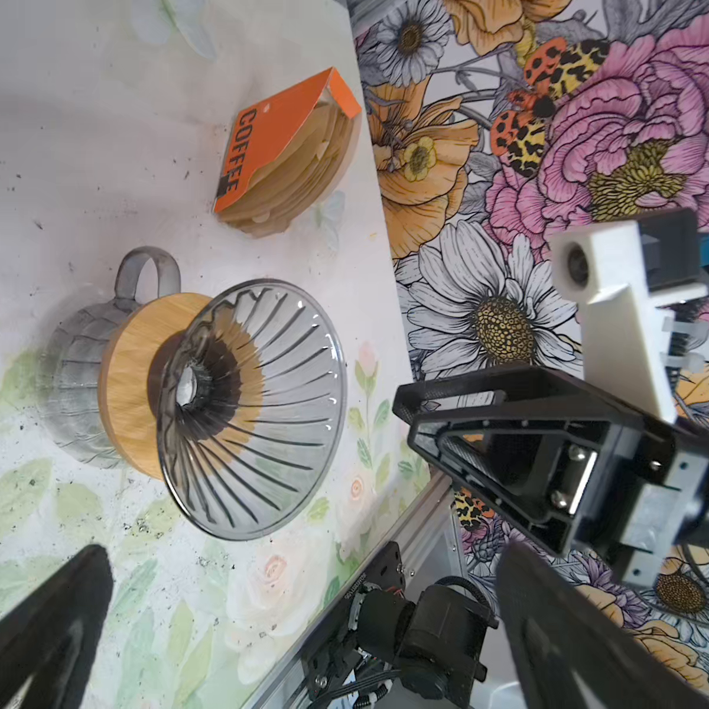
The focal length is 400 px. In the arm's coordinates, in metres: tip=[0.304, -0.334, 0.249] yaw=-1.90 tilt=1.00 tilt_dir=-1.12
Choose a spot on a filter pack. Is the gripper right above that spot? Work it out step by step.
Filter pack: at (282, 159)
Spot straight below the gripper: (20, 474)
Error right in the picture ~ 0.151 m
Error up in the picture ~ 0.241 m
Picture right, in the arm's axes = (cos(yaw), sin(yaw)) = (cos(-1.90), sin(-1.90)) = (-0.323, -0.946)
Picture up, in the arm's axes = (-sin(yaw), cos(yaw)) = (0.946, -0.323)
Move = error right * picture right + error up * picture up = 0.151 * (-0.323, -0.946) + 0.241 * (0.946, -0.323) = (0.179, -0.221) m
Goal = tip + move = (0.304, -0.334) + (0.179, -0.221) = (0.483, -0.555) m
Distance to move = sqrt(0.179**2 + (-0.221)**2) = 0.284 m
Lined up (within 0.02 m)? 0.284 >= 0.02, so no
